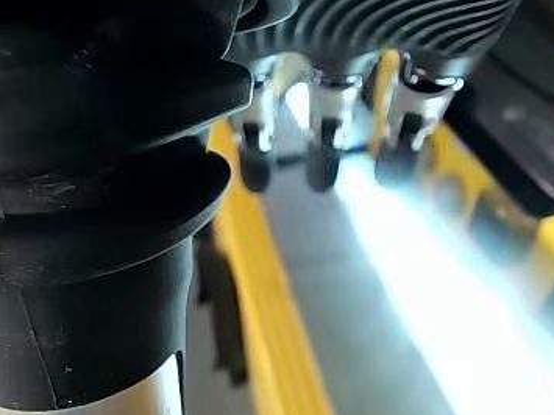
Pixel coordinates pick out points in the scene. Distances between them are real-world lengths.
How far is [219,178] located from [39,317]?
3.4 centimetres

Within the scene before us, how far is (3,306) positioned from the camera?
0.214 feet

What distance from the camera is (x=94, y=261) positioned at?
6.0 centimetres

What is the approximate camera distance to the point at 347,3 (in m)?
0.103

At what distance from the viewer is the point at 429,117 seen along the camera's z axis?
0.175 m

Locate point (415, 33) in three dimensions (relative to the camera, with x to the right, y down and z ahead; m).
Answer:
(0.032, -0.040, 0.117)

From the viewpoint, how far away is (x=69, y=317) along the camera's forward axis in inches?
2.67

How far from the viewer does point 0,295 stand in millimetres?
64

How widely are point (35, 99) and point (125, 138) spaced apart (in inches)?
0.40

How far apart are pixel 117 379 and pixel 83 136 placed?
0.141 ft

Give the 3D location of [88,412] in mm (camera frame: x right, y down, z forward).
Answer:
(-32, 35, 76)

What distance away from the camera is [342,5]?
0.103 metres

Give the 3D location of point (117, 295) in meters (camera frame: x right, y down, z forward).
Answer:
(-0.024, 0.013, 0.070)

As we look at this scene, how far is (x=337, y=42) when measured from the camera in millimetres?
115

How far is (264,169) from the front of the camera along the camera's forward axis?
0.656ft
